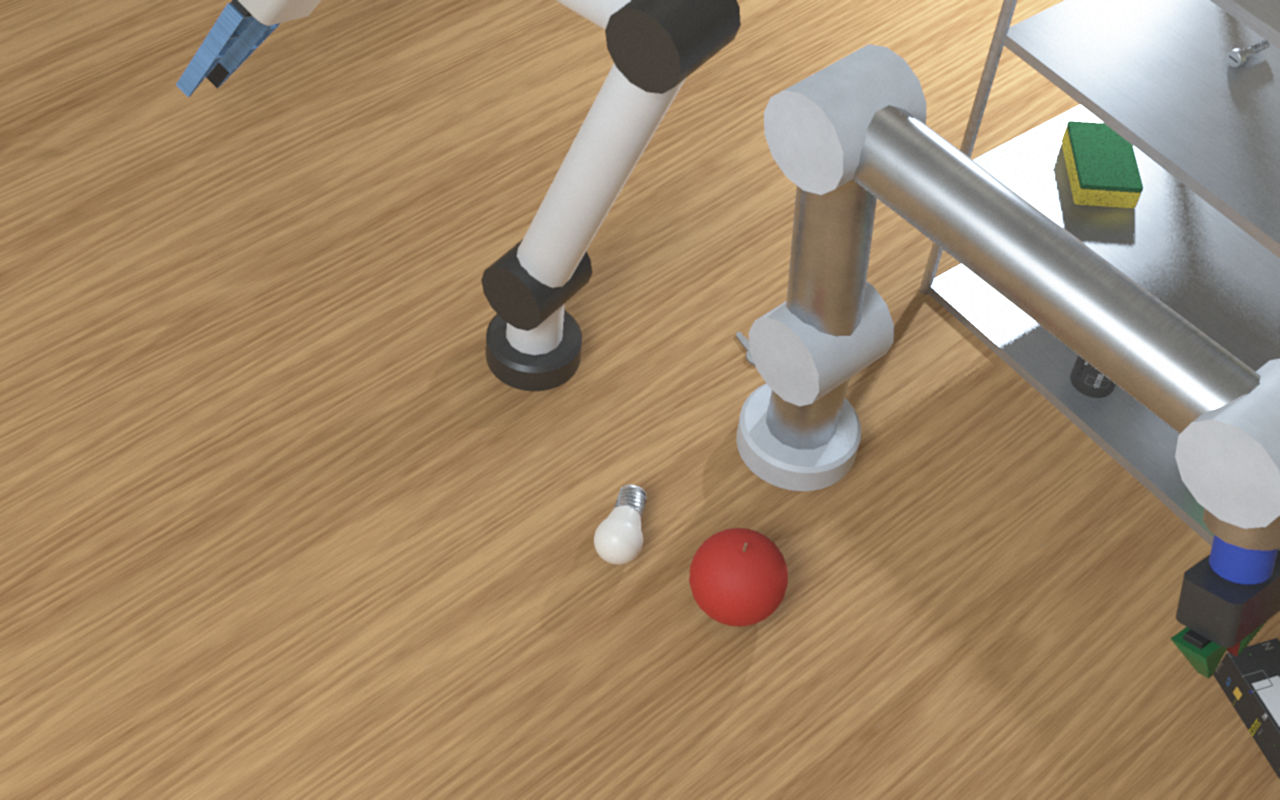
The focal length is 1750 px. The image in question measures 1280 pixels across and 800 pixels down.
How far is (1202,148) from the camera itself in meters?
1.45

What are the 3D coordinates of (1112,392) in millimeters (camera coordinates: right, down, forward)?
(459, -7, 1700)

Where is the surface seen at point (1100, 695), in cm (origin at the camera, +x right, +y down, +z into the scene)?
(39.2, 25.2, 149.2)

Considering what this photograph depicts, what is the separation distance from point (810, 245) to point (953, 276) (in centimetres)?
41.0

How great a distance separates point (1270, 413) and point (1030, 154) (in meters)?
0.55

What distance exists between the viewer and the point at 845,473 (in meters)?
1.61

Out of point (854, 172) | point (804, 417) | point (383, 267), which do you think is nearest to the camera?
point (854, 172)

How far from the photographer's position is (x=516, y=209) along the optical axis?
1814 millimetres

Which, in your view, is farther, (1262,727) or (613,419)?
(613,419)

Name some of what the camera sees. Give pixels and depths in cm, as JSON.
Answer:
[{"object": "bolt", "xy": [1241, 55], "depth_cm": 151.5}]

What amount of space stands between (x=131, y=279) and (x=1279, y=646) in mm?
1113

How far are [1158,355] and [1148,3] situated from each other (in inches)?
19.25

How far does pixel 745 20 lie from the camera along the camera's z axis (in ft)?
6.71

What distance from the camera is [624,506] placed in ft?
5.04

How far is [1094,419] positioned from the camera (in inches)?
65.99

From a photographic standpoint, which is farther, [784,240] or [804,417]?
[784,240]

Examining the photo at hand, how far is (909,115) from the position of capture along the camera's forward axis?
133.1cm

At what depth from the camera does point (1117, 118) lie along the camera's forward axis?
146.9 cm
